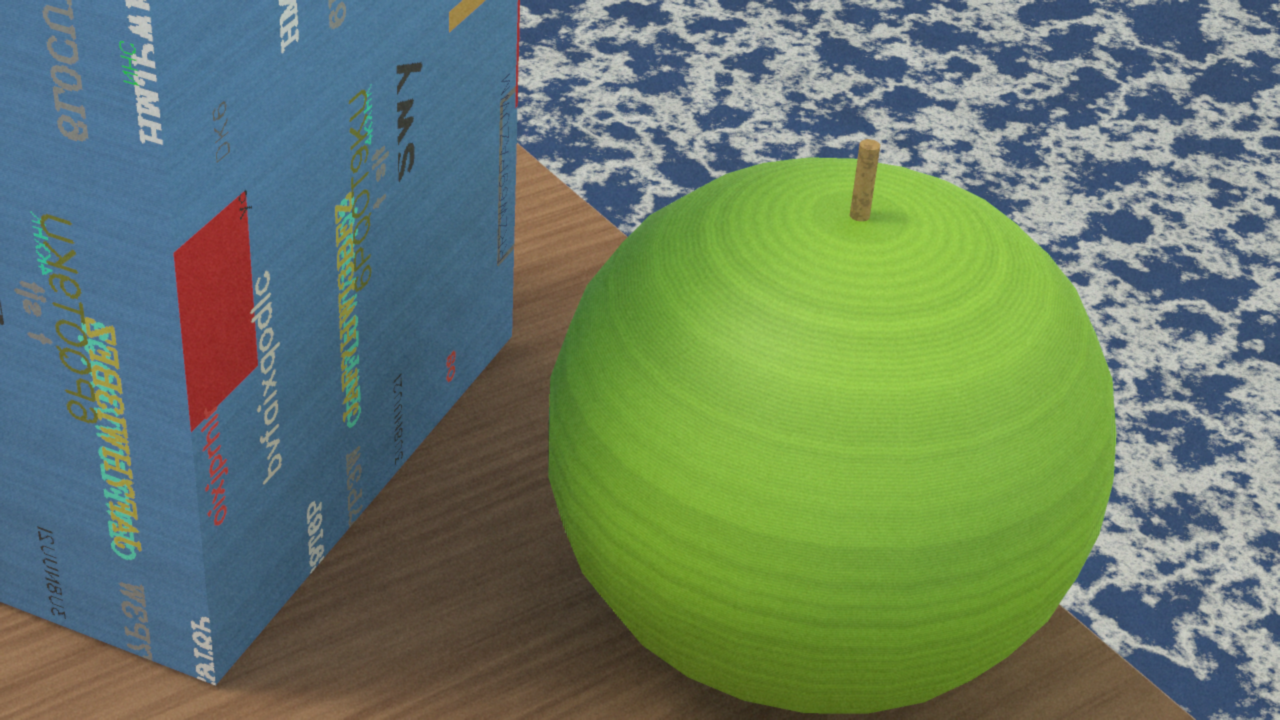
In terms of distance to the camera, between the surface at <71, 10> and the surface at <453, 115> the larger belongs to the surface at <453, 115>.
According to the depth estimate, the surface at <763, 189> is 10.1 inches from the camera.
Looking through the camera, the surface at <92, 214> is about 9.2 inches away.
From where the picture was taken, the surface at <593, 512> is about 10.0 inches away.
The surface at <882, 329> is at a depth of 9.4 inches.
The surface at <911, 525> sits 9.3 inches from the camera.
